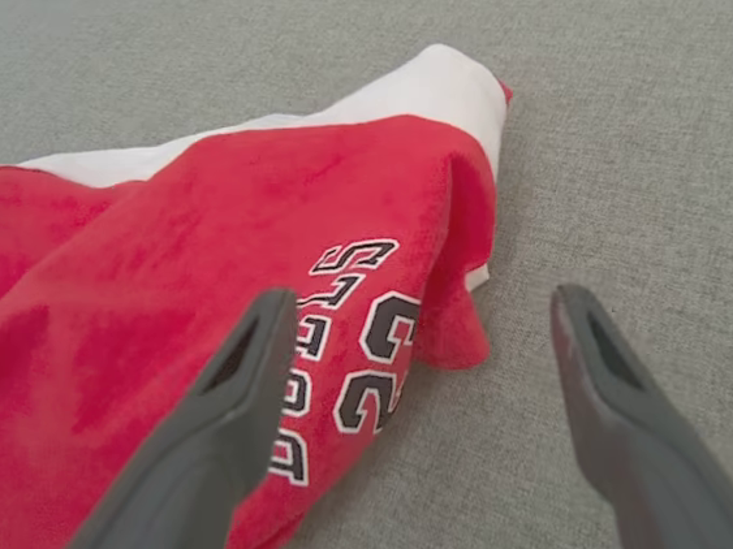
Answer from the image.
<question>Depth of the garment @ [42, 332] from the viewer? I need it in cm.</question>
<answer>approximately 17.5 cm</answer>
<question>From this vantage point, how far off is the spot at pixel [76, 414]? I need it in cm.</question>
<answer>approximately 16.4 cm</answer>
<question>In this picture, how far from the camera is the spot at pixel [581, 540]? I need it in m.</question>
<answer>approximately 0.150 m</answer>
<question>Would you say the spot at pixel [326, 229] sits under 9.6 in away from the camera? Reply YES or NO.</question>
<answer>YES</answer>
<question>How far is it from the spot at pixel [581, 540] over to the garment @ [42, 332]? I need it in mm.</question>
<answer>approximately 144 mm</answer>
